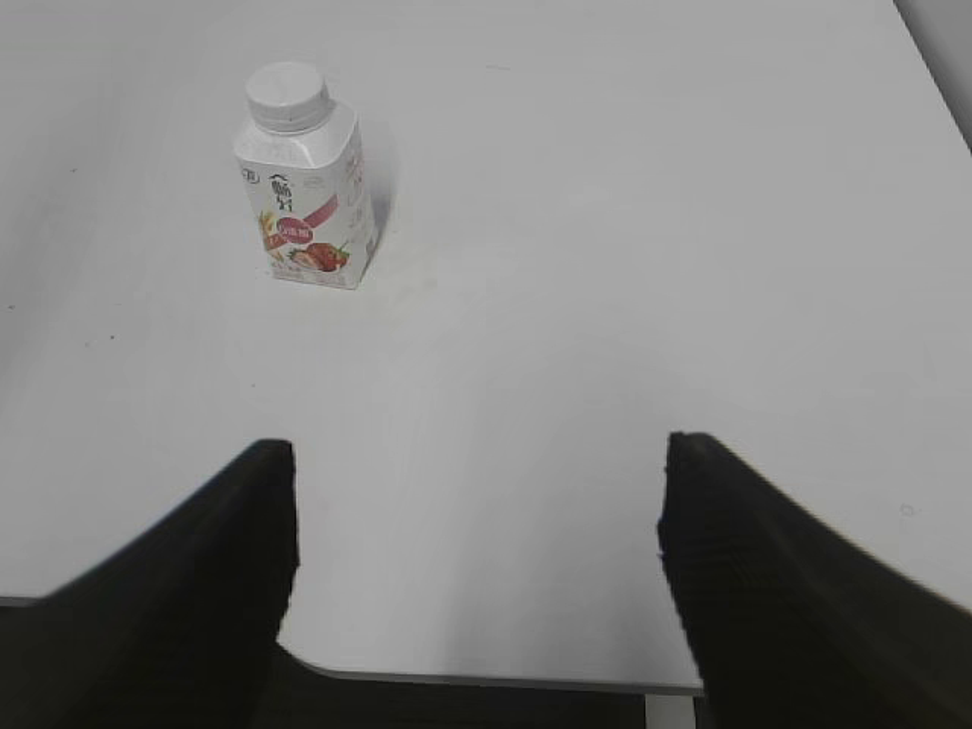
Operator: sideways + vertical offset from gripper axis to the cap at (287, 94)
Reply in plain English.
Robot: It's 8.8 centimetres to the left and 3.0 centimetres up.
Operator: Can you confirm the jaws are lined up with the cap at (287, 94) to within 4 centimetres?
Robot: No
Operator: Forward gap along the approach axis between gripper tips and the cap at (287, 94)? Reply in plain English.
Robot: 27.9 centimetres ahead.
